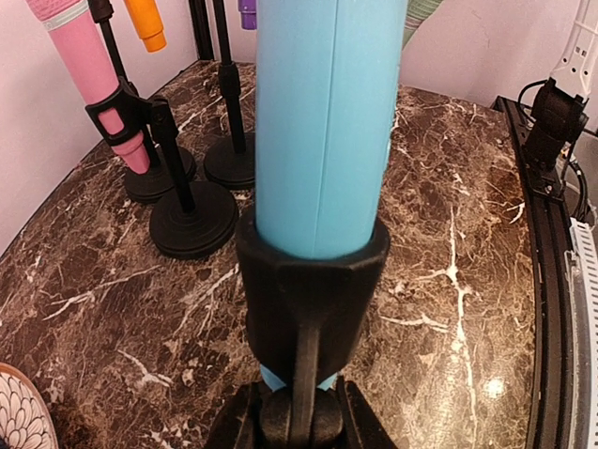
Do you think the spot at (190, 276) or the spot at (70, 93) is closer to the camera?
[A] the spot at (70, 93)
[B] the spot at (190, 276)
B
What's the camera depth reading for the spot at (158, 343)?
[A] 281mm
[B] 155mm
A
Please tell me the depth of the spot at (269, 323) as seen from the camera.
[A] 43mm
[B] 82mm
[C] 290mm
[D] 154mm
B
